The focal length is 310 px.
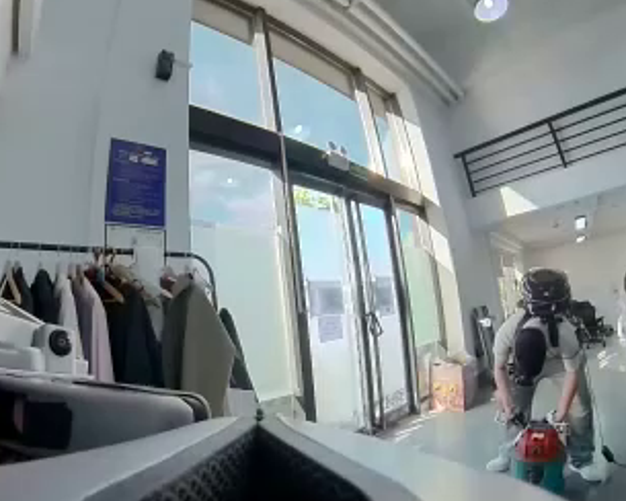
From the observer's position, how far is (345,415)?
2524mm

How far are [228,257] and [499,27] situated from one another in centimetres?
615.6

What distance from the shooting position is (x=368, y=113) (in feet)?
13.205

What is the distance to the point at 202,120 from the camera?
2.058 meters

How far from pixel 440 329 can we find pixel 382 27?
4146mm

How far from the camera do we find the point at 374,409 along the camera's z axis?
276.1 centimetres

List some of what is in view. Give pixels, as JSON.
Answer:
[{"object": "vacuum cleaner", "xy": [540, 456]}]

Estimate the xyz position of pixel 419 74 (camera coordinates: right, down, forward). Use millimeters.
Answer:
(1804, -2865, 4739)

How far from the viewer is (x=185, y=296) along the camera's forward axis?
1047mm

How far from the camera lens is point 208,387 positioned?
95.7cm

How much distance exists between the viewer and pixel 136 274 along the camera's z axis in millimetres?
1053

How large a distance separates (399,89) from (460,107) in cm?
137.0

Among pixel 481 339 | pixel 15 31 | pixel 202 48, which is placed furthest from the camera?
pixel 481 339

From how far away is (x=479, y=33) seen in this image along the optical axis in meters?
4.830

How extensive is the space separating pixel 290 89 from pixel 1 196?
9.290 feet

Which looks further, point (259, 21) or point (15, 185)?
point (259, 21)

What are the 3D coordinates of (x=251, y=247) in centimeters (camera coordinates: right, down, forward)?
(-45.5, -2.6, 226.5)

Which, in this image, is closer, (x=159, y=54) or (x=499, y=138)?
(x=159, y=54)
